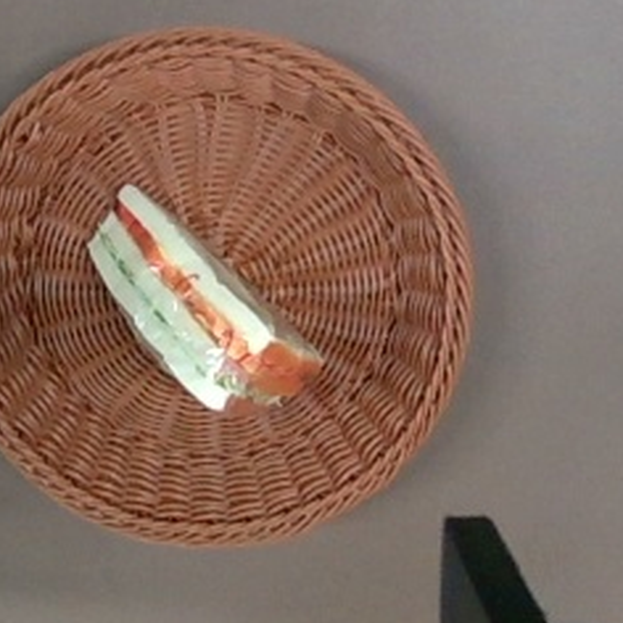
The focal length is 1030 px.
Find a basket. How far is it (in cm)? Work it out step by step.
Location: (46, 344)
Endpoints: (204, 30), (204, 545)
Size in the image = 545 - 30 = 515 px
Real size ~ 29.0 cm
Depth = focal length * real size / size in the image = 1030 * 29.0 / 515 = 58.0 cm
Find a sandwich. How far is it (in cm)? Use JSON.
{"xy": [194, 302], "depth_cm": 51.7}
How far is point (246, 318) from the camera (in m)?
0.500
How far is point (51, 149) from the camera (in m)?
0.573
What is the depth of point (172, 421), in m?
0.616
